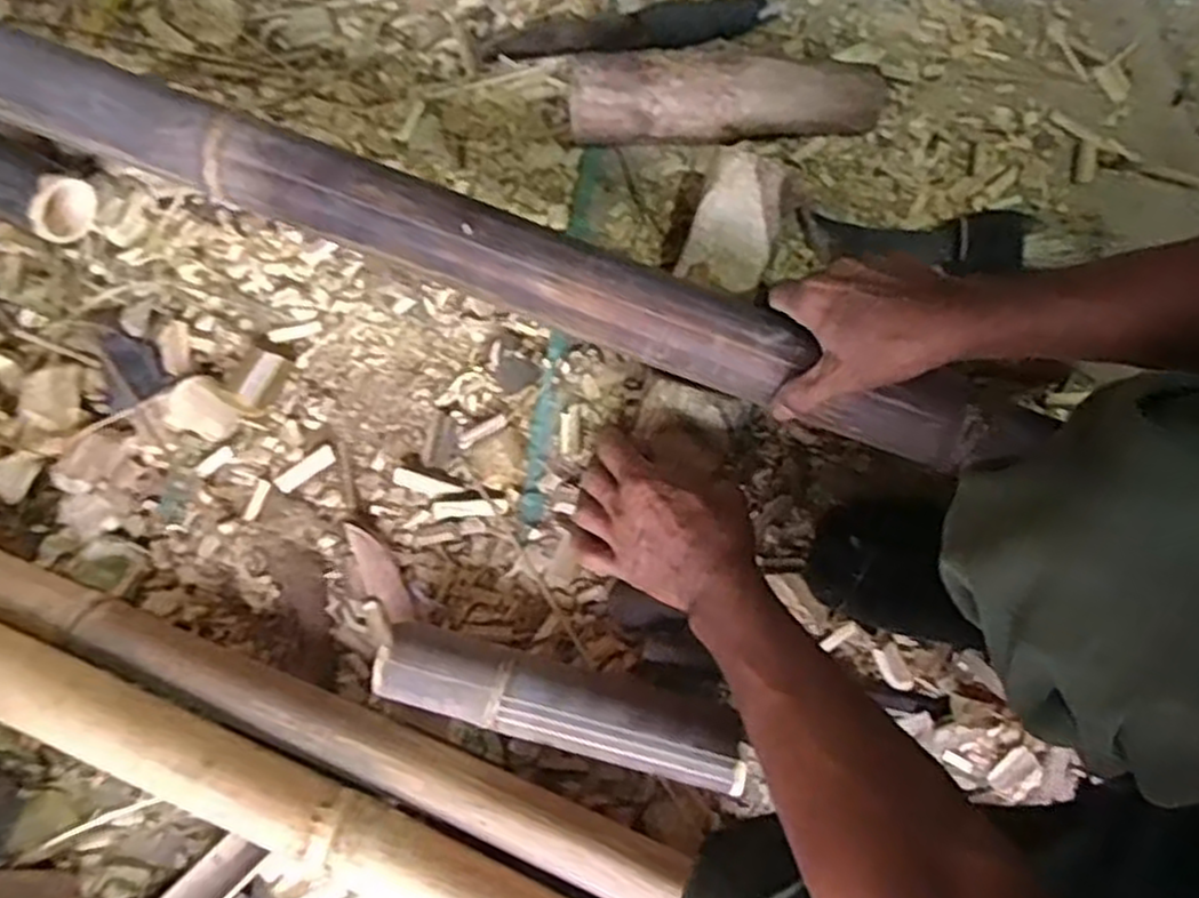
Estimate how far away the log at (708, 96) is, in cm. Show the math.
Endpoints: (566, 96), (888, 96)
Real size ≈ 26.5 cm
Size in pixels = 888 − 566 = 322 px
Focal length ≈ 860 px
Distance = focal length × real size ÷ size in pixels = 860 × 26.5 ÷ 322 = 70.8 cm
